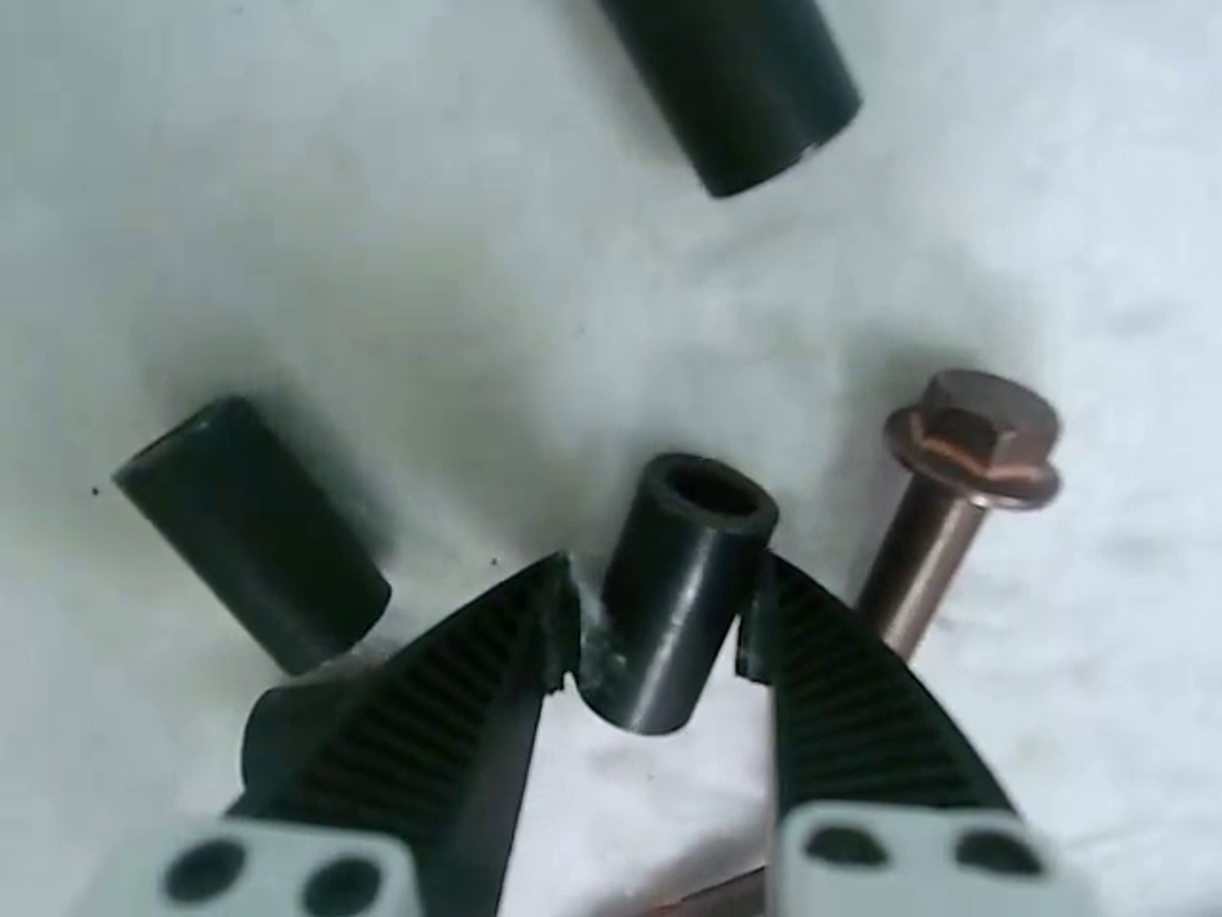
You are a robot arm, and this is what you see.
Input: Please work out how wide the black sleeve at <684, 574> is. Measure in centimeters. Number only.
Output: 1.9
Input: If I'm looking through this camera, how far away is the copper bolt at <955, 480> (centimeters)? Number only.
Output: 11.1
Input: How long is the black sleeve at <684, 574> (centimeters)? Number only.
Output: 4.1
